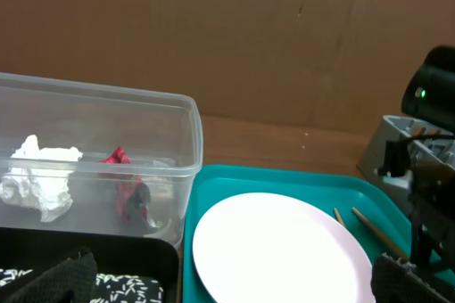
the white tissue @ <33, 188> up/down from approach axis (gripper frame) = Down 53 millimetres.
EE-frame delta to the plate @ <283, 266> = Right 49 millimetres, down 156 millimetres, forward 149 millimetres.
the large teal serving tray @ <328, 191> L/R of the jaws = Right.
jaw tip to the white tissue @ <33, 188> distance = 220 millimetres.
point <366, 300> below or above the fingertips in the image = Below.
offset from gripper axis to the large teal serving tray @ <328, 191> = Right 143 millimetres, down 166 millimetres.
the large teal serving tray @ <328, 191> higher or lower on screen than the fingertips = Higher.
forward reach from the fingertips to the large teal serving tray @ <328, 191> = 311 millimetres.
